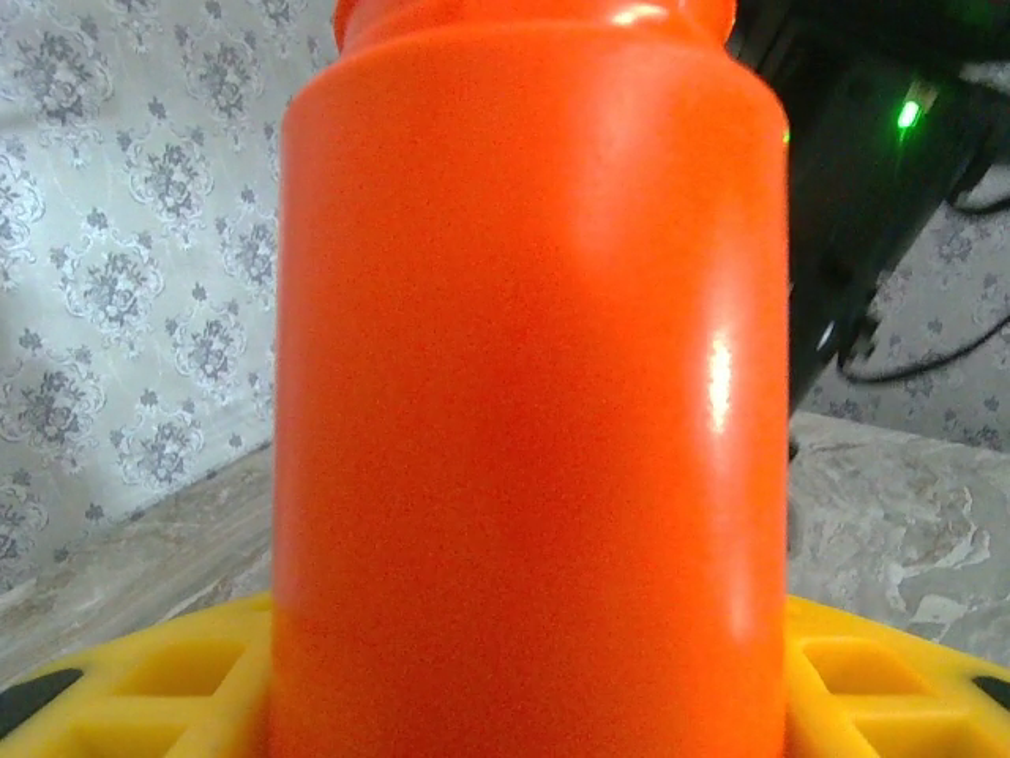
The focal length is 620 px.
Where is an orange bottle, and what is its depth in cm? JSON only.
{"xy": [534, 403], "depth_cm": 4.9}
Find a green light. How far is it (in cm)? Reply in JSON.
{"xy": [909, 114], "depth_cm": 15.8}
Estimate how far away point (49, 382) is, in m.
0.40
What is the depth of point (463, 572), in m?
0.05
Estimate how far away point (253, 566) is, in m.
0.40
